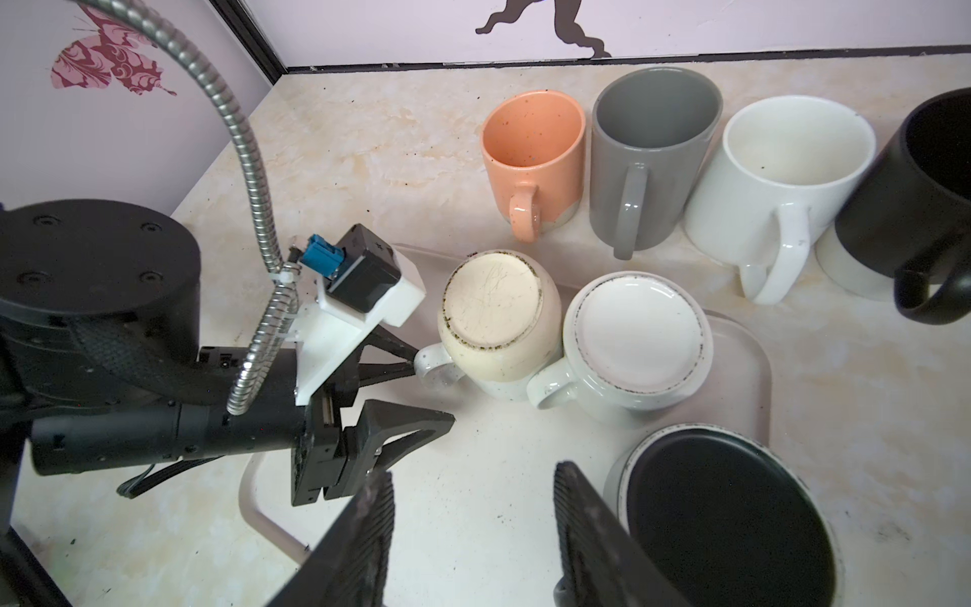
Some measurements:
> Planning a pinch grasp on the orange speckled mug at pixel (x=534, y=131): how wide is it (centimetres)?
The orange speckled mug at pixel (x=534, y=131) is approximately 8.1cm in width.
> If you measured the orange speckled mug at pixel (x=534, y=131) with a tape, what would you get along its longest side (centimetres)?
The estimate for the length of the orange speckled mug at pixel (x=534, y=131) is 13.5cm.
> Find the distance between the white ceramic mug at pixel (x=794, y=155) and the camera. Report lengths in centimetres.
The depth of the white ceramic mug at pixel (x=794, y=155) is 25.4cm.
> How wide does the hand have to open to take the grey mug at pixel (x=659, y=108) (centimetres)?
Side to side, the width of the grey mug at pixel (x=659, y=108) is about 7.8cm.
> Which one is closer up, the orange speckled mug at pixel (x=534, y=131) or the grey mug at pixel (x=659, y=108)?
Of the orange speckled mug at pixel (x=534, y=131) and the grey mug at pixel (x=659, y=108), the shallower in depth is the grey mug.
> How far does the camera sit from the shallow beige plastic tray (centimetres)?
From the viewpoint of this photo, the shallow beige plastic tray is 24.5cm away.
